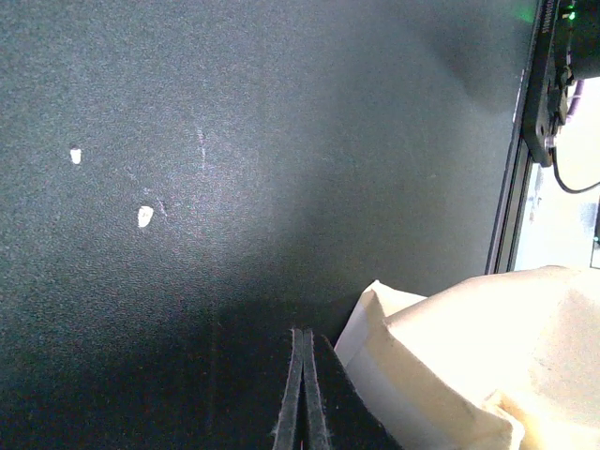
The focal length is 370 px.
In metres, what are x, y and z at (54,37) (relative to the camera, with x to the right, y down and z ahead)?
(-0.043, -0.033, 0.063)

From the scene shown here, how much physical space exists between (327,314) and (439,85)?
0.12 meters

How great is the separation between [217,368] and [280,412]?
45 mm

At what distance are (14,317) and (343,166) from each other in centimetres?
9.8

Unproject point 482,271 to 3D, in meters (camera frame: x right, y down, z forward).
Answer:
(0.123, 0.030, 0.250)

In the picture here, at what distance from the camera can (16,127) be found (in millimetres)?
61

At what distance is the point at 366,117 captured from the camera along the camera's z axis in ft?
0.44

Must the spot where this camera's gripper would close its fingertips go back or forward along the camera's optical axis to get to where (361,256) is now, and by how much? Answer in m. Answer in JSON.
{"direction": "forward", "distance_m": 0.047}

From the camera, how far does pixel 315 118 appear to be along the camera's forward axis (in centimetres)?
11.3

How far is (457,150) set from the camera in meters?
0.20

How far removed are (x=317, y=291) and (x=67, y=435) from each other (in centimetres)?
7.7

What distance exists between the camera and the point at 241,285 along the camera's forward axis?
100 mm

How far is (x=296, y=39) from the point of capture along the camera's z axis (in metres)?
0.10

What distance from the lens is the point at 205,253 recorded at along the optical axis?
3.53 inches

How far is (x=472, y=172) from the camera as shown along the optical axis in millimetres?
220

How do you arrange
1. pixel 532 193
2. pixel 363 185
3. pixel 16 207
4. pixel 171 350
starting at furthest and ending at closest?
pixel 532 193 > pixel 363 185 > pixel 171 350 > pixel 16 207

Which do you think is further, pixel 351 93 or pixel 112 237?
pixel 351 93

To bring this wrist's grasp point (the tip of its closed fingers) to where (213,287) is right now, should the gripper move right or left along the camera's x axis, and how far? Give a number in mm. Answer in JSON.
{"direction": "left", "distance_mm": 23}

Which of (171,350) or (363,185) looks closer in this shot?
(171,350)

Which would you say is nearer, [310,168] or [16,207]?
[16,207]

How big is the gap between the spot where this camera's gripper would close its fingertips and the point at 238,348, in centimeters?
1.9

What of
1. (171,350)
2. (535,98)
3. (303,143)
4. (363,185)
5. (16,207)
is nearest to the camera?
(16,207)

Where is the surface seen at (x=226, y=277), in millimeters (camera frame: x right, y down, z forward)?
(-19, 13, 95)

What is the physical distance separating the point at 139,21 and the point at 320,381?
0.256 ft

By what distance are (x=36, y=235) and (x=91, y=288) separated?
0.046ft

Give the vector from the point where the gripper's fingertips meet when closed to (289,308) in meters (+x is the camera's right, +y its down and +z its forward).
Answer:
(-0.005, -0.008, 0.020)

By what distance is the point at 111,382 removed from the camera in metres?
0.08
